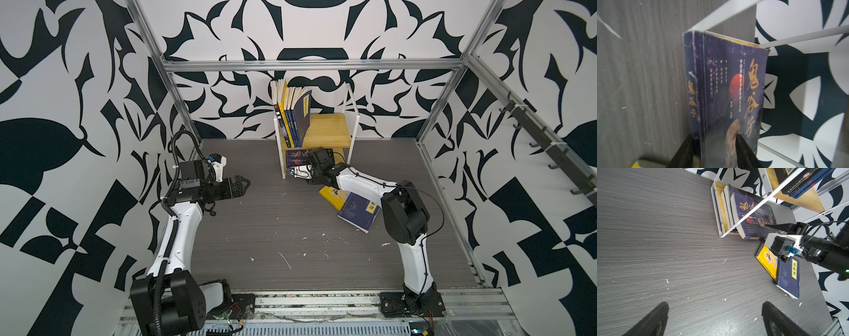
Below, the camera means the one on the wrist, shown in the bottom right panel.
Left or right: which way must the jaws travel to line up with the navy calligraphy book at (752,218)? right
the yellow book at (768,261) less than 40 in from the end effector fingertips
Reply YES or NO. YES
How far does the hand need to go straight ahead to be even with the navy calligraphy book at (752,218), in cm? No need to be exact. 29 cm
